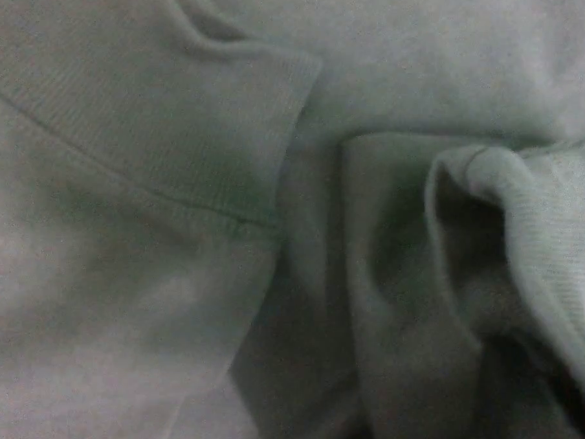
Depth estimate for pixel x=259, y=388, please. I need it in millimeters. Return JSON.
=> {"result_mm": 171}
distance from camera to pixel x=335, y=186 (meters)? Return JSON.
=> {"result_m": 0.167}
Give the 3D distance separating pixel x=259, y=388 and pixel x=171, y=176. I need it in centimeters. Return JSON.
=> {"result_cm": 6.6}
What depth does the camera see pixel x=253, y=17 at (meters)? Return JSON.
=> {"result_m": 0.166}
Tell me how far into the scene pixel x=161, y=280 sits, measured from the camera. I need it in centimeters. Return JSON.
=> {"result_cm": 17.0}
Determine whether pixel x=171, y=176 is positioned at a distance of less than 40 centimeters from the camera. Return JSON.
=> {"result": true}
